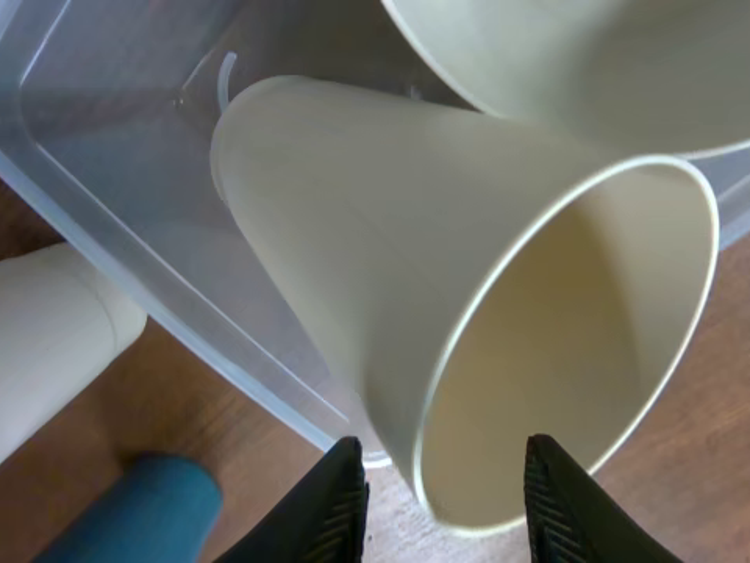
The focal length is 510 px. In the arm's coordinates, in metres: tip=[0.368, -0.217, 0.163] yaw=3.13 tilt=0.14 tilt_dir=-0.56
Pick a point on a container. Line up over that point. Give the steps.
Container: at (71, 154)
Going straight down, the gripper lands at: (489, 223)
Error right in the picture ~ -0.147 m
Error up in the picture ~ 0.041 m
Picture right, in the arm's axes = (cos(yaw), sin(yaw)) = (cos(3.13), sin(3.13)) = (-1.000, 0.012)
Picture up, in the arm's axes = (-sin(yaw), cos(yaw)) = (-0.012, -1.000)
Move = error right * picture right + error up * picture up = -0.147 * (-1.000, 0.012) + 0.041 * (-0.012, -1.000) = (0.147, -0.043) m
Target = tip + move = (0.368, -0.217) + (0.147, -0.043) = (0.515, -0.260) m
Length of the move = sqrt(0.147**2 + (-0.043)**2) = 0.153 m
Lined up before the move (within 0.02 m)? 0.153 >= 0.02, so no
